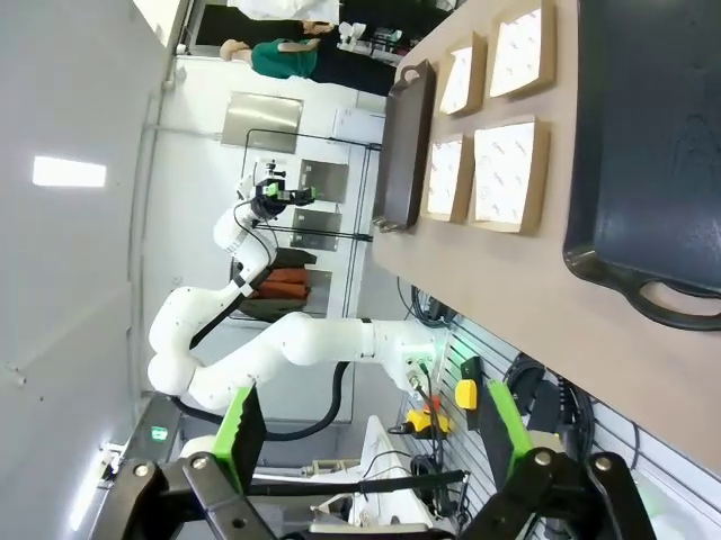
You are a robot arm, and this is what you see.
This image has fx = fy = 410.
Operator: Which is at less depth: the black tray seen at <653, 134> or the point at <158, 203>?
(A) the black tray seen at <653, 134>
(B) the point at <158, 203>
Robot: A
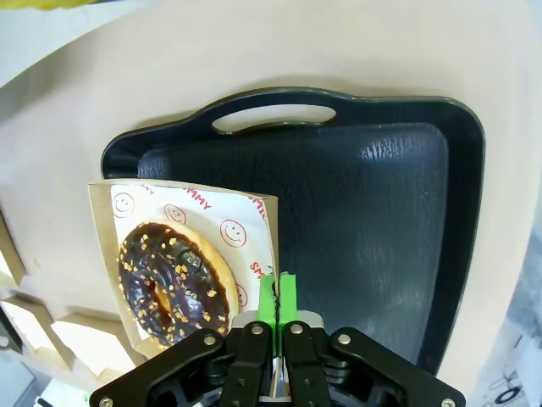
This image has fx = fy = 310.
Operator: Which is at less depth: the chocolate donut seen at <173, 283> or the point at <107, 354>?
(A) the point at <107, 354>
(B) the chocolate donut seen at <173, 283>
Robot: B
